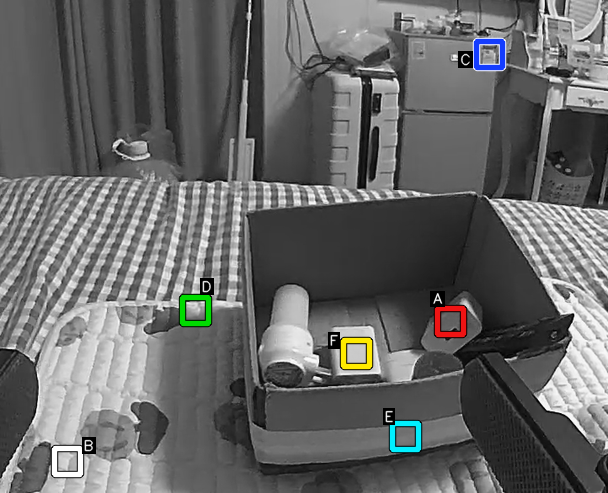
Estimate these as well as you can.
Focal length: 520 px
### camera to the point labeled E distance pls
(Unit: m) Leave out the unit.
0.335

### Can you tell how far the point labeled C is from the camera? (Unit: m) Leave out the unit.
1.903

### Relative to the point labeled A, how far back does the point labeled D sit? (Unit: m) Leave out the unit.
0.070

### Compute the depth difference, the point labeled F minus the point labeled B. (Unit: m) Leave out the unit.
0.107

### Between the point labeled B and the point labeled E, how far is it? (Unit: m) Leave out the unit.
0.233

